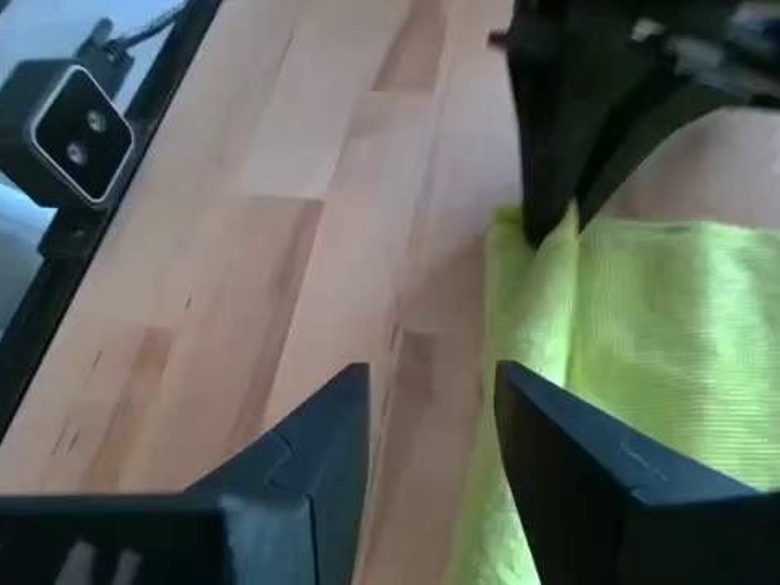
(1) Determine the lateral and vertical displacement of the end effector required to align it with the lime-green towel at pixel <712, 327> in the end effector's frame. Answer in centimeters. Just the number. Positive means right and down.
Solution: 10.5, 2.1
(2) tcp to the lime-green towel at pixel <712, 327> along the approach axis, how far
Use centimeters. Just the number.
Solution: 7.5
